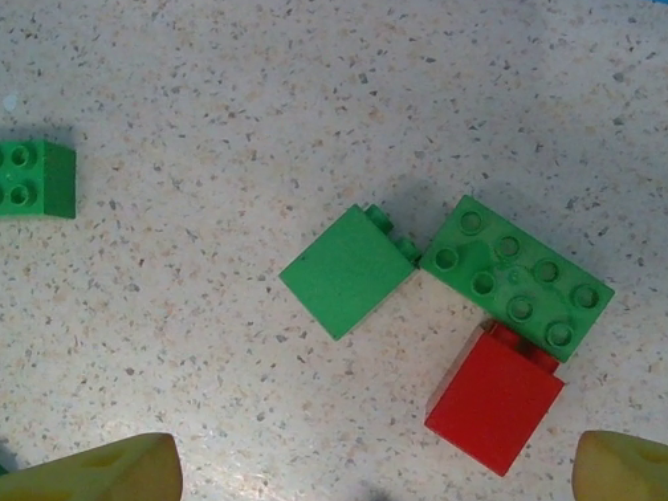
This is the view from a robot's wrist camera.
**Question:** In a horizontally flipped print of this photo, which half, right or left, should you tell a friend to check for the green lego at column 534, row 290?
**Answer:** left

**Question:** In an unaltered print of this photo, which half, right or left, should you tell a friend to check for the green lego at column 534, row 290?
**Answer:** right

